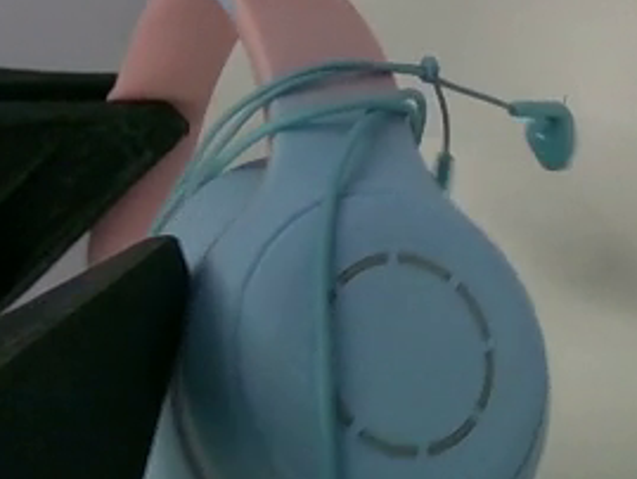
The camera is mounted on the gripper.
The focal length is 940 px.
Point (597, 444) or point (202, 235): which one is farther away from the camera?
point (597, 444)
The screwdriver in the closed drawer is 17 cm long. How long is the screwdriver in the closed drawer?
The screwdriver in the closed drawer is 17 cm long.
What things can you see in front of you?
I can see a pair of over-ear headphones, a set of wired earbuds and the dark fingers of my gripper.
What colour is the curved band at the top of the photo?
The curved band is pink.
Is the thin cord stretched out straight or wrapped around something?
The thin cord is wrapped around the larger object.
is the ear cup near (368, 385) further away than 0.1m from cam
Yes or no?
yes
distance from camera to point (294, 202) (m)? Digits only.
0.143
